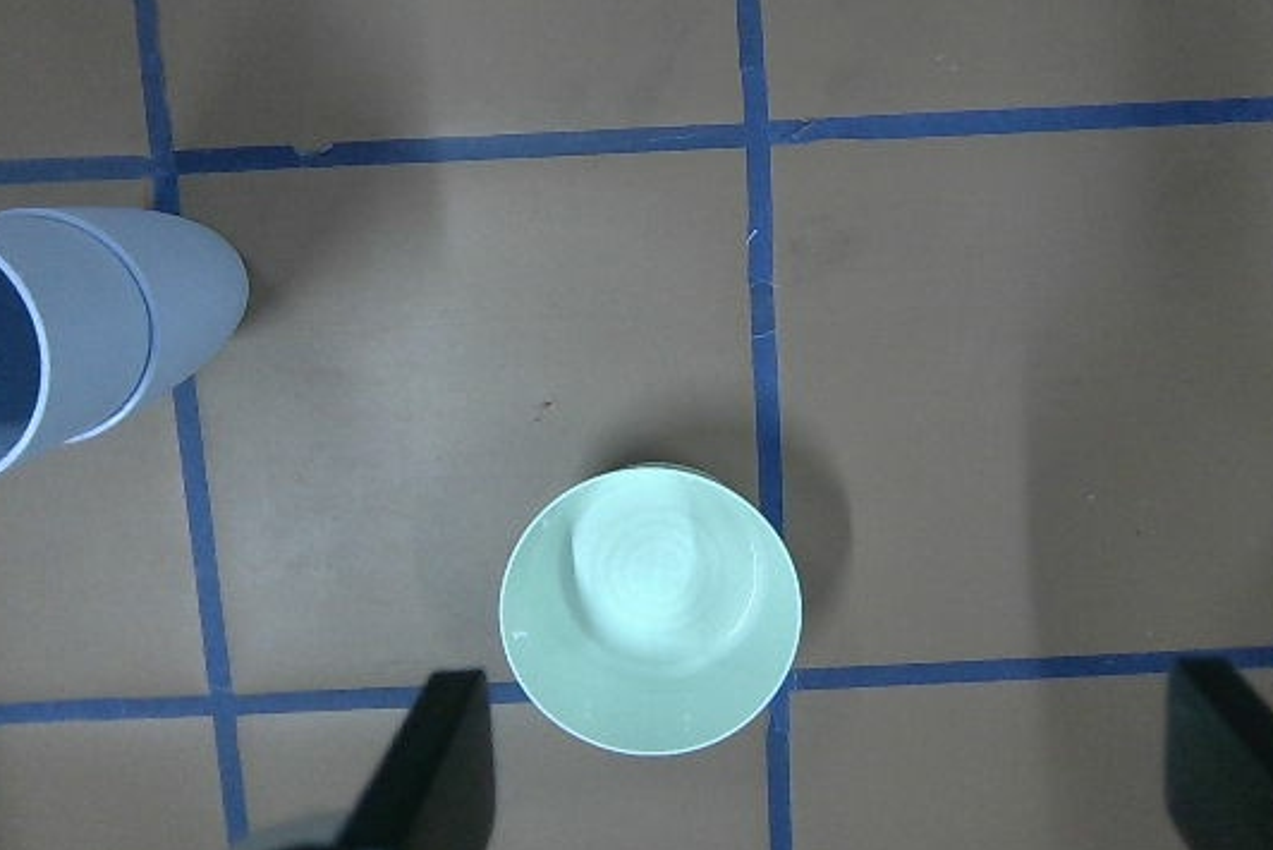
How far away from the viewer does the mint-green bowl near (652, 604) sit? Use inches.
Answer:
In camera coordinates, the mint-green bowl near (652, 604) has a depth of 19.0 inches.
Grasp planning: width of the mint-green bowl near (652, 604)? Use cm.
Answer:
The real width of the mint-green bowl near (652, 604) is roughly 11.9 centimeters.
